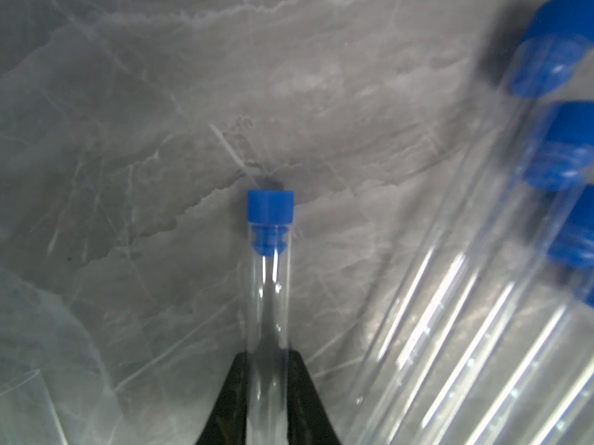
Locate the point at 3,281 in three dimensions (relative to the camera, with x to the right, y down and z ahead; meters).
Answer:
(-0.126, 0.024, 0.096)

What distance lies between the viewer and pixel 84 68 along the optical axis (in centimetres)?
8.5

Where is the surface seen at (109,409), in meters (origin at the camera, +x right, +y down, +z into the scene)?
(-0.080, 0.075, 0.100)

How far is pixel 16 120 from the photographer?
88 millimetres

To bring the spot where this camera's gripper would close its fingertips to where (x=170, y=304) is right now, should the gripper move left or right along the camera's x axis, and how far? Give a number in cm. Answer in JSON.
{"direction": "left", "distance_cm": 4.1}

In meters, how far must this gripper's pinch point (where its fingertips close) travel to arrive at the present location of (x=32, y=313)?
0.106

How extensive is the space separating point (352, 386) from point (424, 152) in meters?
0.080

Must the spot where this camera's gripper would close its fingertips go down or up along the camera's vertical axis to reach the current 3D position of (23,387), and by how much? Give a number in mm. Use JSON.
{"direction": "down", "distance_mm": 19}

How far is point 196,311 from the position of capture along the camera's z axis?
0.305ft

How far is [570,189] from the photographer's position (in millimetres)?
78

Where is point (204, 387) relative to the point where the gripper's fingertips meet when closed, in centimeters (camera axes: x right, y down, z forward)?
(-2.9, 1.1, 0.1)

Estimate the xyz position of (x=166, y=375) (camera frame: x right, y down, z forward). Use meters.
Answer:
(-0.053, 0.058, 0.097)

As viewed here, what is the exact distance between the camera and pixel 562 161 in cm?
7.1

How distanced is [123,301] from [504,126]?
144 millimetres

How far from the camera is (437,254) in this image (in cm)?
8.6

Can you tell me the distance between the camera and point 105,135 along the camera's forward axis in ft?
0.287

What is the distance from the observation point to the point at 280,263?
0.089 m

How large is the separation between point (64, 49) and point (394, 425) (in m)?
0.177

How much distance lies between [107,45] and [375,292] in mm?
126

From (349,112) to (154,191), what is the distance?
0.242 feet

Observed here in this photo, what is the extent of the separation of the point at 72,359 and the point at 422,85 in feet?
0.541

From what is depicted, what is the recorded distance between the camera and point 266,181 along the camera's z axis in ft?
0.283
